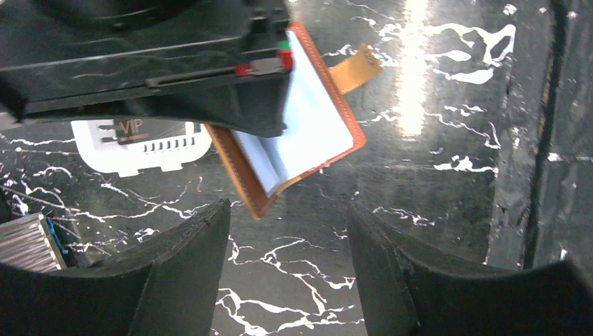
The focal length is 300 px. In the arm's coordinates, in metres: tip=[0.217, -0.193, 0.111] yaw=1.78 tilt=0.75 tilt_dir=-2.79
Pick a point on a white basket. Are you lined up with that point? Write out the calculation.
White basket: at (110, 157)
Going straight down, the gripper lands at: (302, 178)
Offset right in the image ≈ -0.146 m
Offset up in the image ≈ 0.018 m
Image right, in the arm's axes = (cos(yaw), sin(yaw)) = (cos(1.78), sin(1.78)) = (-0.208, 0.978)
Image up, in the arm's axes = (-sin(yaw), cos(yaw)) = (-0.978, -0.208)
Move = offset right × image right + offset up × image up = -0.146 × (-0.208, 0.978) + 0.018 × (-0.978, -0.208) = (0.013, -0.147) m
Goal = tip + move = (0.217, -0.193) + (0.013, -0.147) = (0.230, -0.340) m
Distance to move = √(0.013² + (-0.147)²) = 0.148 m
Lined up (within 0.02 m)? 0.148 ≥ 0.02, so no
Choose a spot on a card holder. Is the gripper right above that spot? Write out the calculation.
Card holder: at (314, 98)
Going straight down, the gripper lands at: (302, 178)
Offset right in the image ≈ 0.009 m
Offset up in the image ≈ 0.061 m
Image right, in the arm's axes = (cos(yaw), sin(yaw)) = (cos(1.78), sin(1.78)) = (-0.208, 0.978)
Image up, in the arm's axes = (-sin(yaw), cos(yaw)) = (-0.978, -0.208)
Move = offset right × image right + offset up × image up = 0.009 × (-0.208, 0.978) + 0.061 × (-0.978, -0.208) = (-0.062, -0.004) m
Goal = tip + move = (0.217, -0.193) + (-0.062, -0.004) = (0.155, -0.197) m
Distance to move = √((-0.062)² + (-0.004)²) = 0.062 m
Lined up (within 0.02 m)? 0.062 ≥ 0.02, so no
